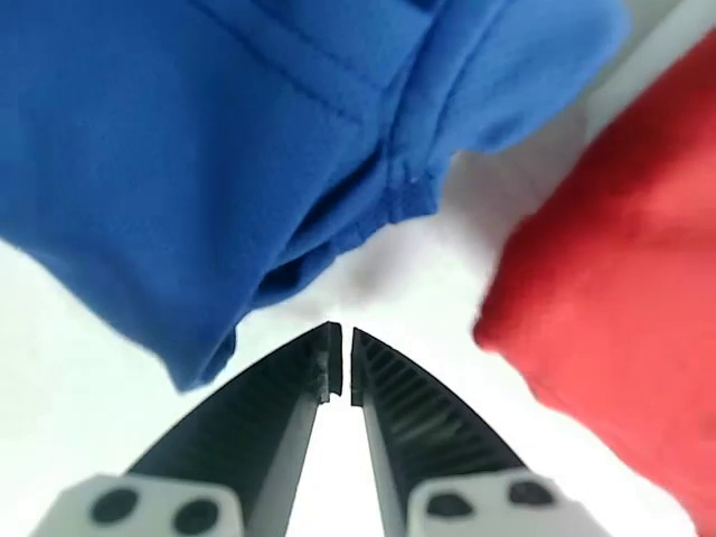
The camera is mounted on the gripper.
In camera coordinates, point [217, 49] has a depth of 10 centimetres.
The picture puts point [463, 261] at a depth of 13 centimetres.
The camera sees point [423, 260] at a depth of 13 centimetres.
